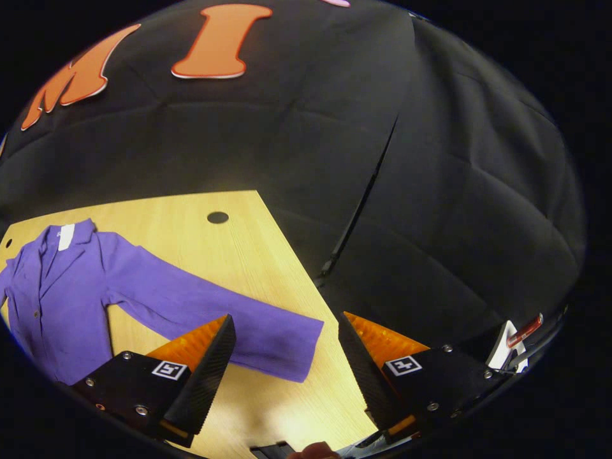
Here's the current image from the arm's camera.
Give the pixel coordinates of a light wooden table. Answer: x=227, y=242
